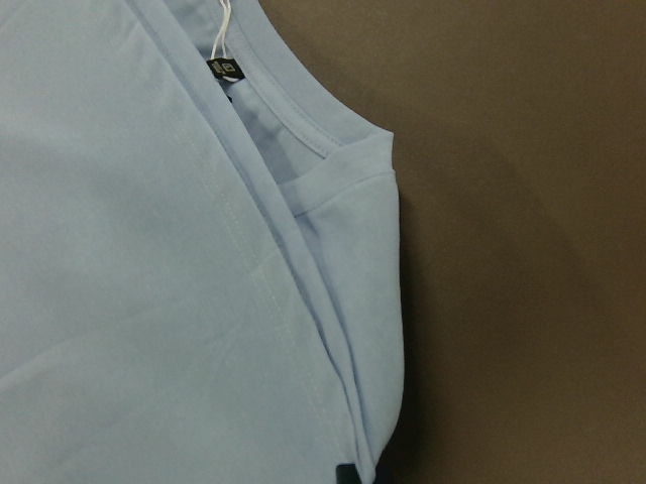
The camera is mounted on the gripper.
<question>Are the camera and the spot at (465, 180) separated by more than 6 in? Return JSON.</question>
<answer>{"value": true}</answer>
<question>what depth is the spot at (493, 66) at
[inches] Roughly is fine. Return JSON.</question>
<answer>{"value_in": 9}</answer>
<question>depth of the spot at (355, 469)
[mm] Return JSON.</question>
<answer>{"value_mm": 166}</answer>
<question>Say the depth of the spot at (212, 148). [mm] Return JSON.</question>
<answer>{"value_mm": 230}</answer>
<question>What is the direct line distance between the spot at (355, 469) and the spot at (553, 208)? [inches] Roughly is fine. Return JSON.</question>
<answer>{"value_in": 5}</answer>
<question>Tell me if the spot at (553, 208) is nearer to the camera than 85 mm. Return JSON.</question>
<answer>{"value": false}</answer>
